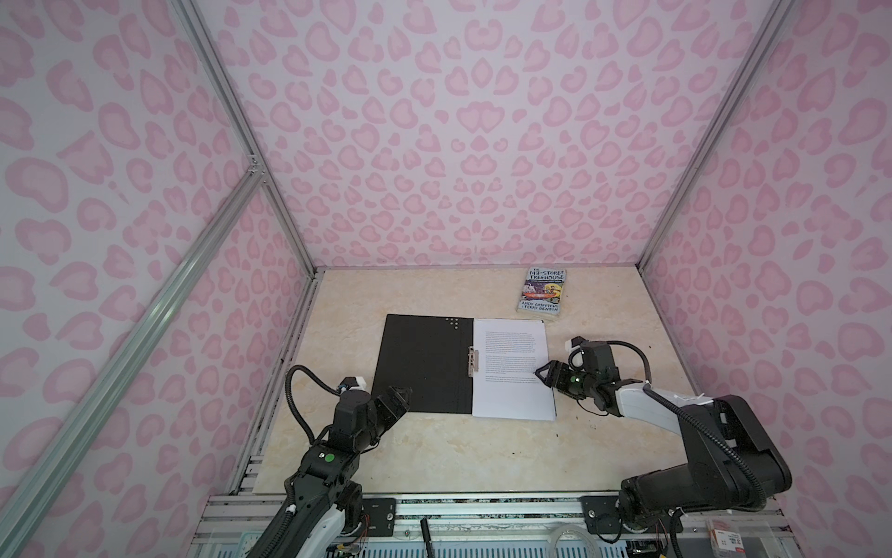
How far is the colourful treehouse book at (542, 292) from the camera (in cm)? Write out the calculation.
Endpoints: (520, 287), (563, 297)
True size ≈ 13.9 cm
Size in the image = √((563 − 520)² + (297 − 287)²) = 44 px
Focal length ≈ 350 px
Distance = focal length × true size ÷ size in the image = 350 × 13.9 ÷ 44 = 110.6 cm
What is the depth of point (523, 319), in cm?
109.0
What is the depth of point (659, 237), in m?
1.153
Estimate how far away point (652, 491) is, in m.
0.613
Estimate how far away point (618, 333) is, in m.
1.056
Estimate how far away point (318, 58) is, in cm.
79.0
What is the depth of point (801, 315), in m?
0.713
